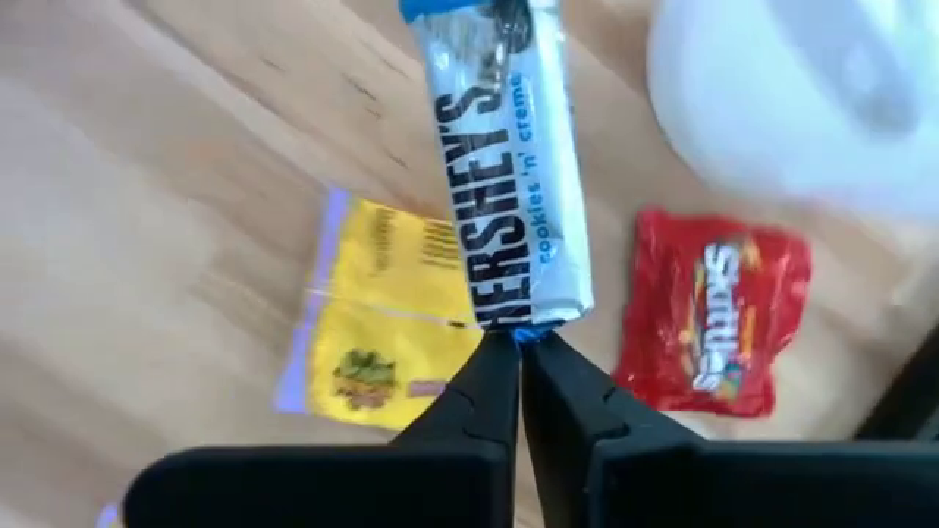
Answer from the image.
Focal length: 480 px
How far is it from the yellow packet at (386, 335) over to the red packet at (722, 270)?
A. 13.0 centimeters B. 8.4 centimeters C. 20.0 centimeters
Answer: A
Let's figure out how wide the red packet at (722, 270) is.
A. 6.8 centimeters B. 10.5 centimeters
Answer: A
